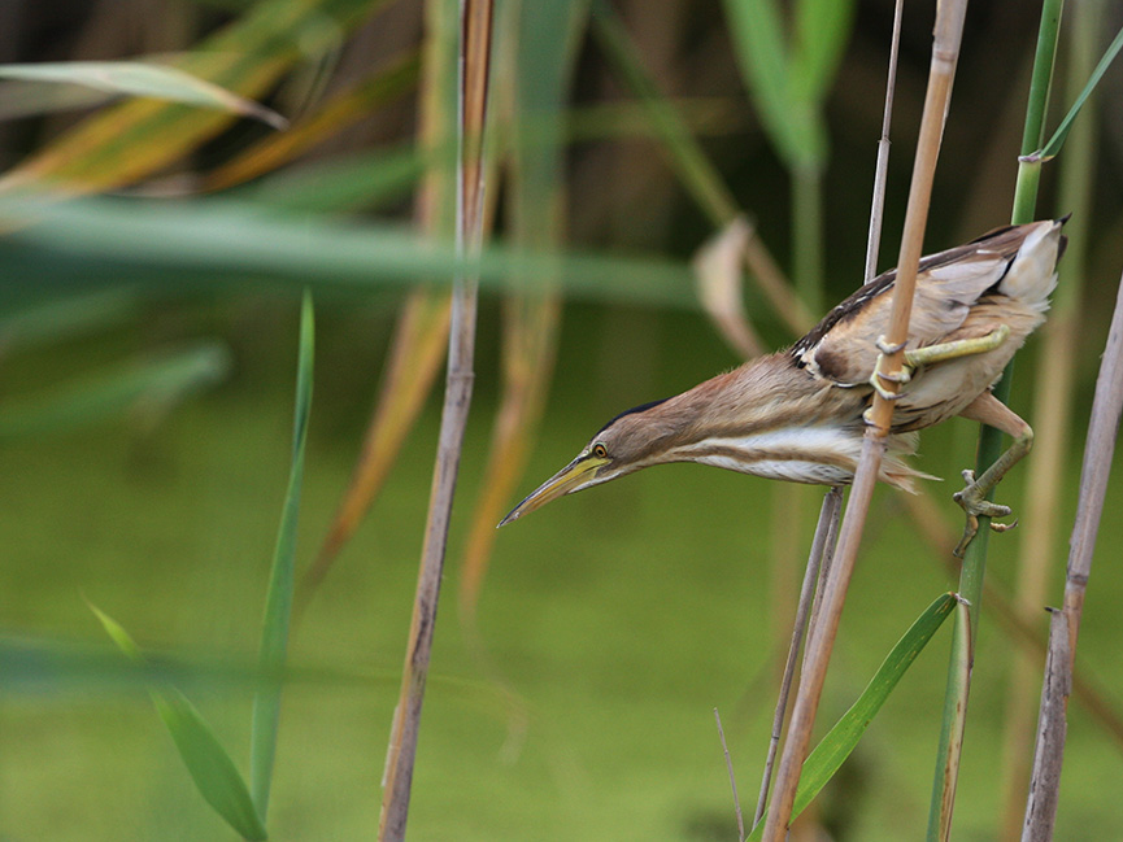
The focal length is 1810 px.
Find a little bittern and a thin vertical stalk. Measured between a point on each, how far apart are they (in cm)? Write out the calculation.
Little bittern: pixel (843, 384), depth: about 96.5 cm
Thin vertical stalk: pixel (800, 628), depth: about 99.3 cm
Difference in the image plane: about 13.5 cm
Depth difference = 99.3 - 96.5 = 2.8 cm
Distance = sqrt(difference in the image plane^2 + depth difference^2) = sqrt(13.5^2 + 2.8^2) = 13.8 cm
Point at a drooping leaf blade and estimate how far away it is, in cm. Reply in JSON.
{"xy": [281, 583], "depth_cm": 97.0}
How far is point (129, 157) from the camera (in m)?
1.30
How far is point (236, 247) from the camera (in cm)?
63.2
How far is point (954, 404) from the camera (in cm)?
94.9
